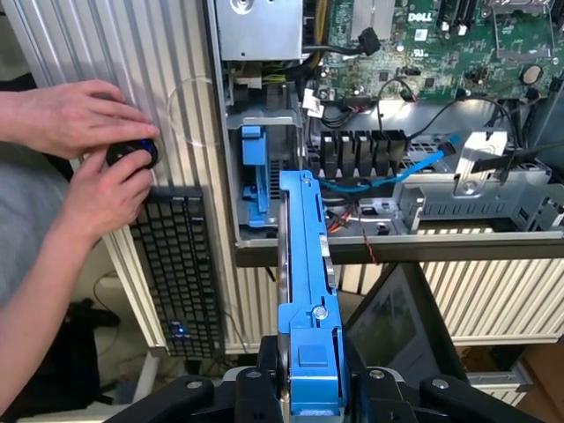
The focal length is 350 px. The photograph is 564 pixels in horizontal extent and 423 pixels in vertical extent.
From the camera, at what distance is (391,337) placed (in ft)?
1.55

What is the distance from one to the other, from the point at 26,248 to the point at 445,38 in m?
0.61

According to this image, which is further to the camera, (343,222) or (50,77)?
(50,77)

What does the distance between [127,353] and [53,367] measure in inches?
20.86

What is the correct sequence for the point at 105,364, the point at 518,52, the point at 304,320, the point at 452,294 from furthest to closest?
the point at 105,364 → the point at 452,294 → the point at 518,52 → the point at 304,320

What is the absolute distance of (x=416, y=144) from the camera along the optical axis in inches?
19.05

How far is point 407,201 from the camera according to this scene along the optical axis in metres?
0.41

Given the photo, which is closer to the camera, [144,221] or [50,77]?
[50,77]

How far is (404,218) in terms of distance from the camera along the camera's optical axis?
16.39 inches

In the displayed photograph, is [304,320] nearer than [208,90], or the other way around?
[304,320]

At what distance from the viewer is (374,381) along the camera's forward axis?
95 mm

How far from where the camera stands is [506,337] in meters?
0.82

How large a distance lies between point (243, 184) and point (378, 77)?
0.695 feet

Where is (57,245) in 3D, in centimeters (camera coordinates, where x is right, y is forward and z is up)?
(-28.8, 44.3, -3.9)

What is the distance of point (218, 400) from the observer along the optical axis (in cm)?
9.5

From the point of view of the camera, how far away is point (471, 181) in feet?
1.38

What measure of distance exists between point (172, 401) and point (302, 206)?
0.12 metres

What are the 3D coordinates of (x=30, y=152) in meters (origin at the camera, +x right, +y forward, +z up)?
(-0.399, 0.546, 0.100)

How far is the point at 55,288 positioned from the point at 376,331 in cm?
45.0

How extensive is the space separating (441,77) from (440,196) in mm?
147

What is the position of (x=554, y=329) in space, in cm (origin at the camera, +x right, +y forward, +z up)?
(64.3, 80.7, -26.7)

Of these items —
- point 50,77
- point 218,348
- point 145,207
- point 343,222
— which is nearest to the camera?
point 343,222

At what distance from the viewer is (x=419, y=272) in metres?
0.46
